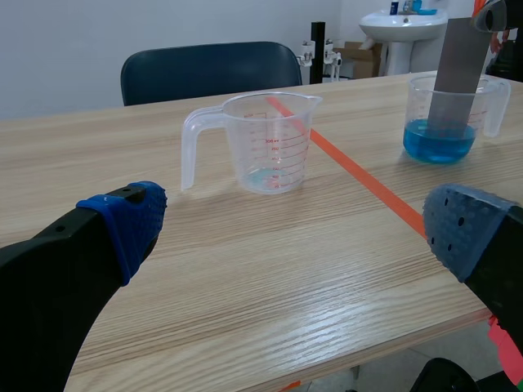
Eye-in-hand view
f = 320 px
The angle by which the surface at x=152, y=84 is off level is 63 deg.
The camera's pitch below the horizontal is 33 deg.
